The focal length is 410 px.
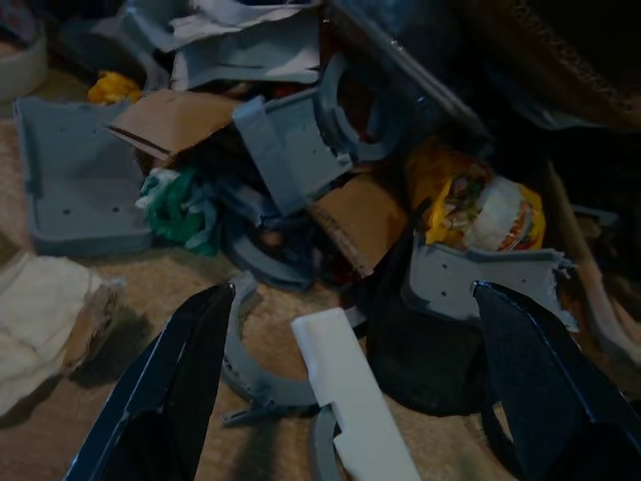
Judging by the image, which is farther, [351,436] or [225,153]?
[225,153]

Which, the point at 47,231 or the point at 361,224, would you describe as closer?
the point at 47,231

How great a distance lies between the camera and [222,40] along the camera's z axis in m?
0.211

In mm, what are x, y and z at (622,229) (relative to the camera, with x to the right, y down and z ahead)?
(220, -3, 289)

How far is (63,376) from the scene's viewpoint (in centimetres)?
12.6

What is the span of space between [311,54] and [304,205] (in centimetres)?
9.2

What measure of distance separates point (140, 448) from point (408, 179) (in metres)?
0.213

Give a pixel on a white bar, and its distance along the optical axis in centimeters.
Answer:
[352, 390], 14.6 centimeters

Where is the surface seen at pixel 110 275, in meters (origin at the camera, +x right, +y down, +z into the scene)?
(-0.080, 0.015, 0.154)

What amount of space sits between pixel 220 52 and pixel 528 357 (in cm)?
20.1

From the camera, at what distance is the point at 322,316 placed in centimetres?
15.9

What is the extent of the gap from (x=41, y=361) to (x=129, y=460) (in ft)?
0.273

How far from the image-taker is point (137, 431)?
2.44 inches

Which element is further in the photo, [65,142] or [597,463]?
[65,142]

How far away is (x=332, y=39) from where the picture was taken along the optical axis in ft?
0.729

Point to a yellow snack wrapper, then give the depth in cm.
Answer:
[482, 209], 22.8 cm

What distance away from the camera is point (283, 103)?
0.191m

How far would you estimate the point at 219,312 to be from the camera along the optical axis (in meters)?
0.096

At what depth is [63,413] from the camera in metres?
0.118
